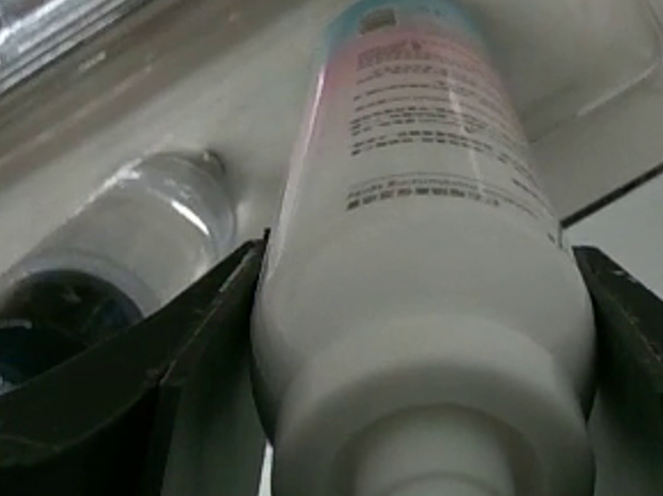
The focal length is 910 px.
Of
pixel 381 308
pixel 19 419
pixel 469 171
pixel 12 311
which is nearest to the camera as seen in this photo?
pixel 19 419

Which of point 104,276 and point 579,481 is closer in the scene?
point 579,481

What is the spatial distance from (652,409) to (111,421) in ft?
0.175

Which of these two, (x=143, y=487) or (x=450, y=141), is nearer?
(x=143, y=487)

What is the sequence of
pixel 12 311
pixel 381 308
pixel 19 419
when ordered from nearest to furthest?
pixel 19 419 < pixel 381 308 < pixel 12 311

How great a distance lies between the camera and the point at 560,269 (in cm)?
11.2

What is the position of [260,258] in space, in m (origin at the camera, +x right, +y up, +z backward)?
(-0.011, -0.001, -0.145)

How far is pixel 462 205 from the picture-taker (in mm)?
116

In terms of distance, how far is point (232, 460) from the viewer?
12.6cm

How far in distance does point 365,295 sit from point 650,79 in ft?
0.458

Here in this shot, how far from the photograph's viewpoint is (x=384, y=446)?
9.7cm

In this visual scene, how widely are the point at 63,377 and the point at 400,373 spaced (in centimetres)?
3.4

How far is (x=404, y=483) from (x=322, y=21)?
14.5 cm

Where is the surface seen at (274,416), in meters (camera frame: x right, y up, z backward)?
(-0.006, -0.019, -0.108)

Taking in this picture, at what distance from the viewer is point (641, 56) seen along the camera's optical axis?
8.37 inches

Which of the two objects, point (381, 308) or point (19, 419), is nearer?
point (19, 419)

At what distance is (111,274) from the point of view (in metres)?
0.163

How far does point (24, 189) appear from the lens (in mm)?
235

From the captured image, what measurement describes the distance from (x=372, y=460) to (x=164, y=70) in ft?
0.486

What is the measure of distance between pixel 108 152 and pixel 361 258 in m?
0.136

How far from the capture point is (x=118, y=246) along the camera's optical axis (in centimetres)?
17.2

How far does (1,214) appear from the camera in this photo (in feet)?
0.780

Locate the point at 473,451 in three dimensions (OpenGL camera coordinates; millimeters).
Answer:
(15, -21, -94)
